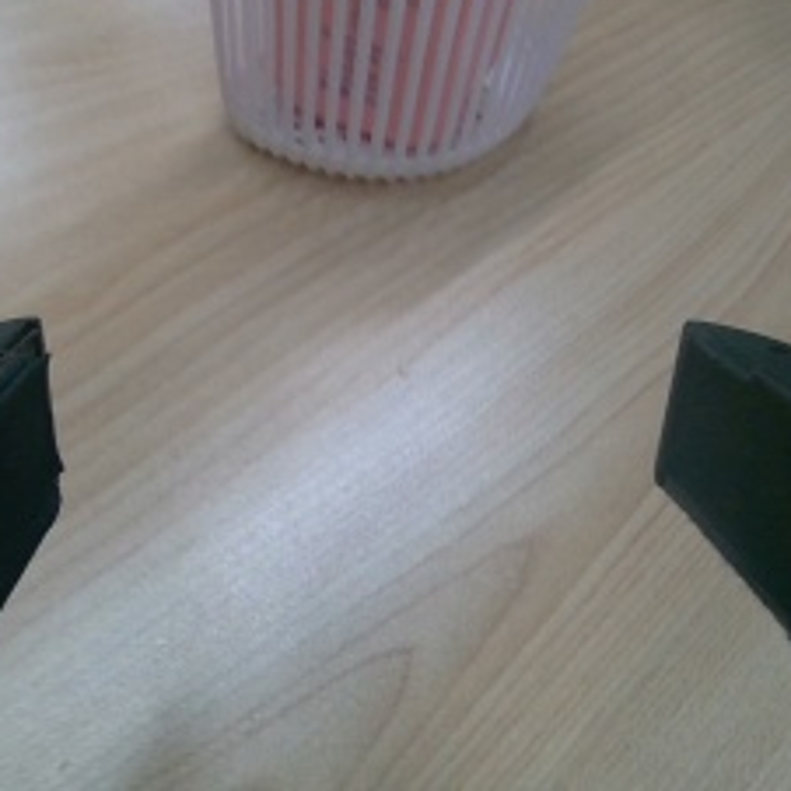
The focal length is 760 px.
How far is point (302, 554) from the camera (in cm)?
17.1
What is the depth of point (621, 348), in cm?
21.5
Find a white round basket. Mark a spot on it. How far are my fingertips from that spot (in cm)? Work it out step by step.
Where the fingertips would meet: pixel (379, 384), depth ≈ 11.2 cm
White round basket: pixel (390, 47), depth ≈ 20.1 cm
Ahead = object depth − fingertip depth = 20.1 − 11.2 = 8.9 cm
Right of the fingertips ≈ 1.1 cm
Down from the fingertips ≈ -8.8 cm
Total distance = √(ahead² + right² + down²) = √(8.9² + 1.1² + (-8.8)²) = 12.6 cm
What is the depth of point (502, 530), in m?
0.179
